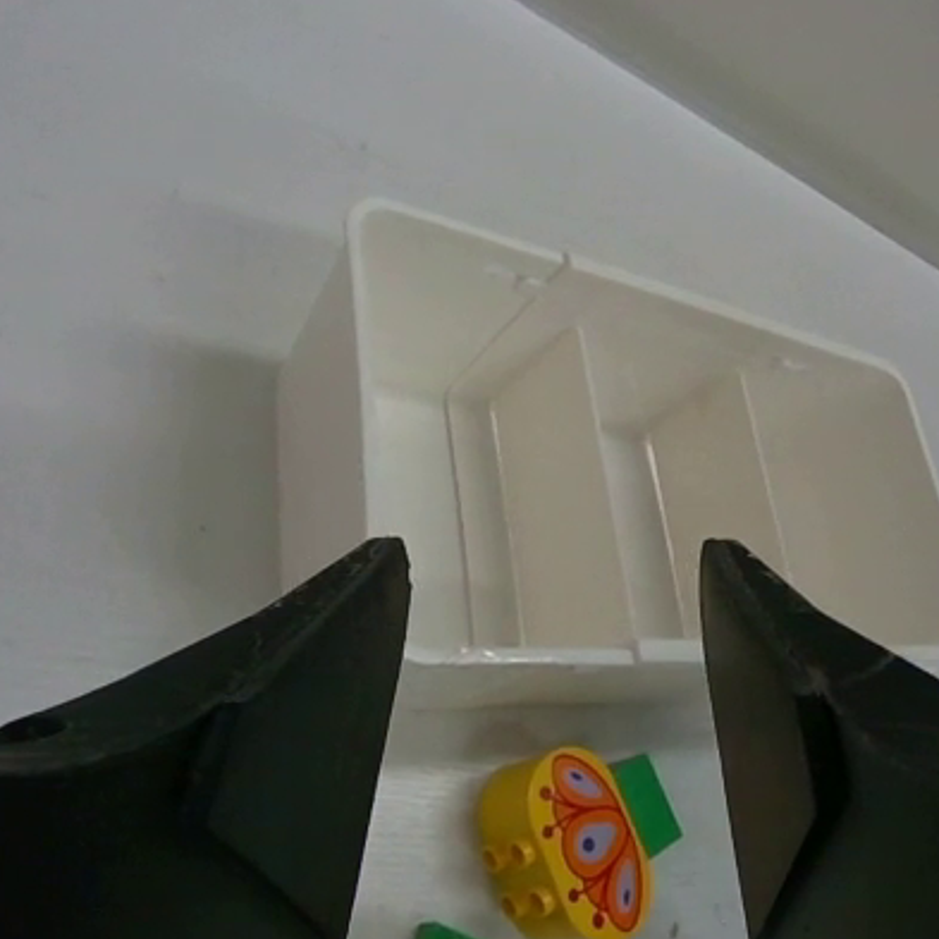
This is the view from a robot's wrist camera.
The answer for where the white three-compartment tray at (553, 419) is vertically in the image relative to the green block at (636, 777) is up.
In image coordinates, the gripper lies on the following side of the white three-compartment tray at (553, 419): right.
